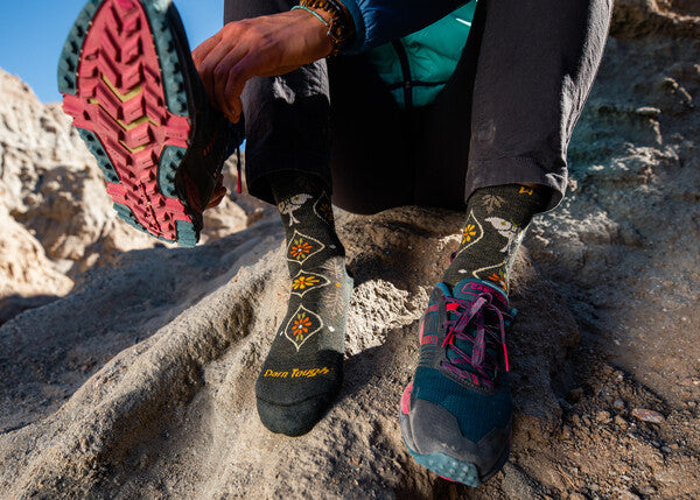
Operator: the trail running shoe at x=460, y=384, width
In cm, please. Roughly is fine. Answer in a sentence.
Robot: From the image, the width of the trail running shoe at x=460, y=384 is estimated at 9 centimeters.
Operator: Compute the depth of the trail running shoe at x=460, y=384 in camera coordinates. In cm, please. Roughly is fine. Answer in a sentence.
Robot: The trail running shoe at x=460, y=384 lies at roughly 45 centimeters from the camera.
